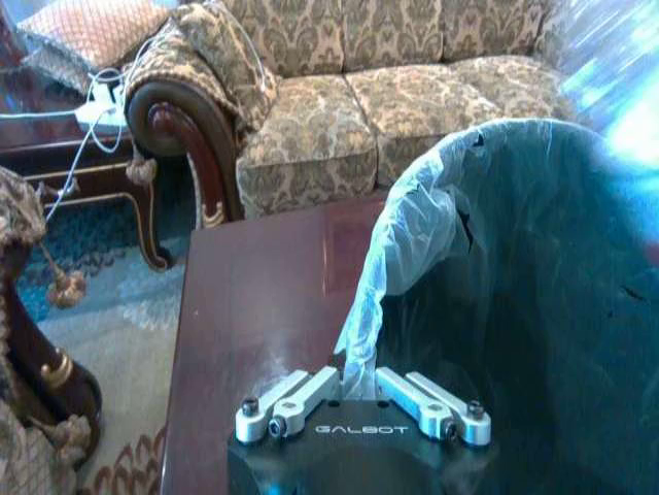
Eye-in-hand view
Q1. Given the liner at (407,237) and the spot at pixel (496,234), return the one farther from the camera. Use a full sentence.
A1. In terms of distance to the camera, between the liner at (407,237) and the spot at pixel (496,234) the larger belongs to the spot at pixel (496,234).

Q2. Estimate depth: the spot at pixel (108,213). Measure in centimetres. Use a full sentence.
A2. Seen from the camera, the spot at pixel (108,213) lies at a depth of 169.4 centimetres.

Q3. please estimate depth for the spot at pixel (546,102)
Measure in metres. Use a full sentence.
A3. The range from the camera to the spot at pixel (546,102) is 1.375 metres.

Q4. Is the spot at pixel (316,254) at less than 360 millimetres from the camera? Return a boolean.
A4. False

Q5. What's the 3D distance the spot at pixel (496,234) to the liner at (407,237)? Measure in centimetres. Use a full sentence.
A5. Measured in 3D, the distance from the spot at pixel (496,234) to the liner at (407,237) is 10.4 centimetres.

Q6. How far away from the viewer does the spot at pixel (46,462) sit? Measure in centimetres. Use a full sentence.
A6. The camera is separated from the spot at pixel (46,462) by 78.5 centimetres.

